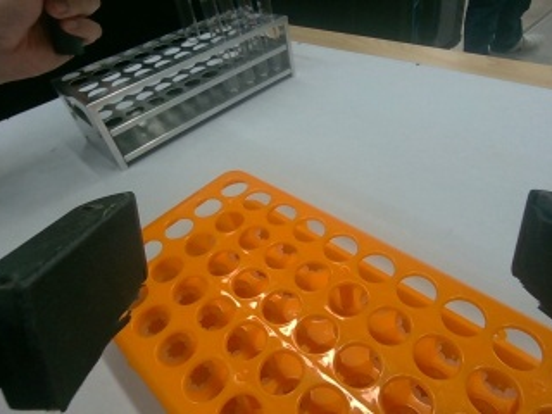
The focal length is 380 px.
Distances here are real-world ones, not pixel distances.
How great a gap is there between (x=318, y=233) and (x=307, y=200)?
0.258ft

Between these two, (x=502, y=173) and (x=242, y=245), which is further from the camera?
(x=502, y=173)

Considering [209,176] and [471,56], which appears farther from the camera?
[471,56]

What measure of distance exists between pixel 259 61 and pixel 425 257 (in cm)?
30.8

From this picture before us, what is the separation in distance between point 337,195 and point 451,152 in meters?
0.109

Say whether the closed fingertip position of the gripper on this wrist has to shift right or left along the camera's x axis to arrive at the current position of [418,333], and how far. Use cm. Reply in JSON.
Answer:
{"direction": "right", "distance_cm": 4.3}

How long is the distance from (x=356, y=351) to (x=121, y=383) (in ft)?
0.457

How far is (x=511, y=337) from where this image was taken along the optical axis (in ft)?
0.501

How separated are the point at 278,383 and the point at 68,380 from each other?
0.107 metres

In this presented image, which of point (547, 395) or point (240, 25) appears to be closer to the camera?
point (547, 395)

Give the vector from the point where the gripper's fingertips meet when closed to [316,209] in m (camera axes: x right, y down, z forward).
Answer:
(0.008, -0.005, 0.109)

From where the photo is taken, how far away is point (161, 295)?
194 mm

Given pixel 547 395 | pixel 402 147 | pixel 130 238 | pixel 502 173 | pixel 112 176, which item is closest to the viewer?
pixel 130 238

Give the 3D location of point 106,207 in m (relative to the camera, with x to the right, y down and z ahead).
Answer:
(-0.035, 0.000, 0.079)

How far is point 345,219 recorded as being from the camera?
27.6cm

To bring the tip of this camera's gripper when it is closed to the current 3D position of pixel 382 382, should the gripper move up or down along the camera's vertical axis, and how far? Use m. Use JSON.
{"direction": "down", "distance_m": 0.062}

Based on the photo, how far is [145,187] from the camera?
1.167ft

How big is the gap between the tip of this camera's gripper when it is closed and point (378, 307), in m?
0.073

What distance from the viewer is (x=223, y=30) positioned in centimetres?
42.6

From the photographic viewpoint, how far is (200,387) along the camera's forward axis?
161 mm

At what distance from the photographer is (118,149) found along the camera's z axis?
0.371 meters

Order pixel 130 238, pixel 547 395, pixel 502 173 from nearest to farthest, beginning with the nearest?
pixel 130 238 < pixel 547 395 < pixel 502 173

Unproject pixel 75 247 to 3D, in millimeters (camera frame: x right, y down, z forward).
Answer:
(-34, 7, 67)

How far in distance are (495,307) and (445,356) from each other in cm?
3.1

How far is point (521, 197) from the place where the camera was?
0.853 ft

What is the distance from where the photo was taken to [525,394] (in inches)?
5.11

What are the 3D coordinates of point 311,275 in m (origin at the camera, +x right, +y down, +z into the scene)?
(0.018, 0.035, 0.191)
